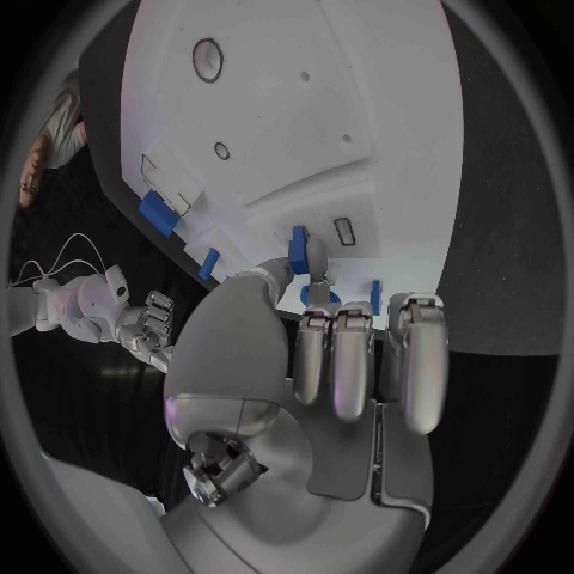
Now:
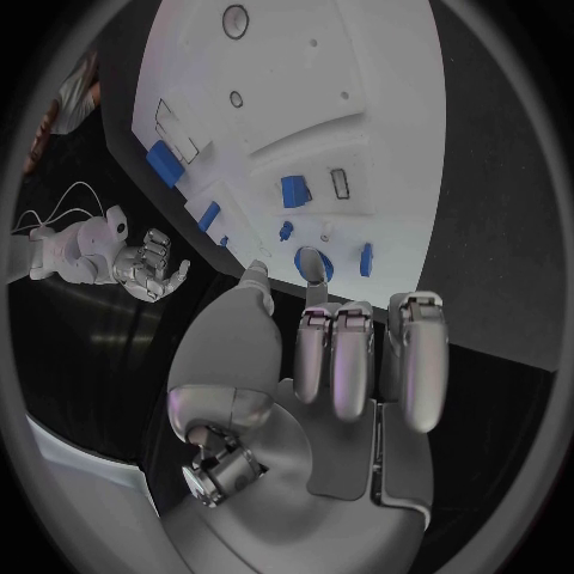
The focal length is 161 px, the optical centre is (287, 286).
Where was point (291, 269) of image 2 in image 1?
[296, 305]
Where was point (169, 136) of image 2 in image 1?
[158, 189]
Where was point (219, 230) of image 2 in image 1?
[221, 272]
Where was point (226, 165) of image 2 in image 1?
[221, 214]
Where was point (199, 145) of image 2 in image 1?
[189, 199]
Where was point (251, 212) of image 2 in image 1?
[252, 256]
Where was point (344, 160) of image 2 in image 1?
[349, 209]
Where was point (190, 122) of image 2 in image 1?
[178, 175]
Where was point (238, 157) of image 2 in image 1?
[232, 206]
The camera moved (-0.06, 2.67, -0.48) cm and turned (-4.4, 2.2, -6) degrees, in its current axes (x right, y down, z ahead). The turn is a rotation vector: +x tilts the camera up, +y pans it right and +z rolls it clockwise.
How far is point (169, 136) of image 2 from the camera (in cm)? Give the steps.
In image 1: (158, 189)
Lens distortion: too large to triangulate
Estimated depth ≈ 12.4 cm
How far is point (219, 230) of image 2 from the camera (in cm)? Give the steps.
In image 1: (221, 272)
Lens distortion: too large to triangulate
Estimated depth ≈ 25.8 cm
